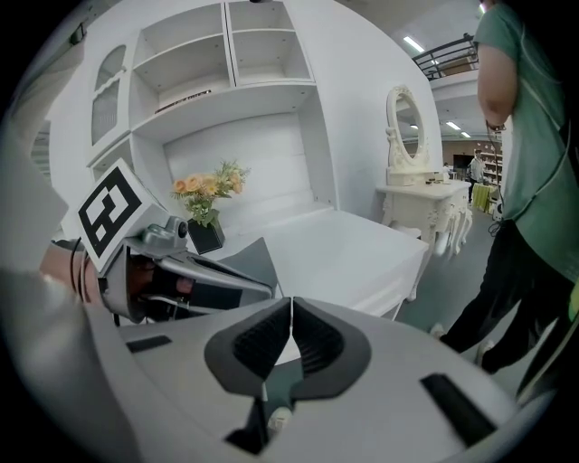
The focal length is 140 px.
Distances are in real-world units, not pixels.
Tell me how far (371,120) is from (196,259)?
1.160 meters

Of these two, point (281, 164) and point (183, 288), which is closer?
point (183, 288)

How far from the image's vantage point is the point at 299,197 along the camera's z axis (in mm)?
729

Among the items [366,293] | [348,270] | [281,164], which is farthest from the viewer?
[281,164]

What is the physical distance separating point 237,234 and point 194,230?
0.166 meters

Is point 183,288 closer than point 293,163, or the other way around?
point 183,288

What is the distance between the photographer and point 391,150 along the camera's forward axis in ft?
2.609

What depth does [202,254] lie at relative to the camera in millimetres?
408

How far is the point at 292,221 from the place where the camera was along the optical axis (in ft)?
1.752

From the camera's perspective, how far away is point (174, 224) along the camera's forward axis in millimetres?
112

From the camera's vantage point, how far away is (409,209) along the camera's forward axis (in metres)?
0.692

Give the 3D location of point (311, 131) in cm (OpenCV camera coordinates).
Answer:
(8.7, -44.5, 52.6)

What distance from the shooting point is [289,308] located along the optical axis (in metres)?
0.101

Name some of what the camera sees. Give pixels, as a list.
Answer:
- mirror (415, 185)

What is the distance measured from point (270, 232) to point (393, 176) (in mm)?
966

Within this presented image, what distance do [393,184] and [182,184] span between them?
1172mm

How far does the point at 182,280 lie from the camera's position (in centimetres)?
8.7

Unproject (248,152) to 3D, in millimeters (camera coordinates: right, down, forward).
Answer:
(-213, -387, 597)
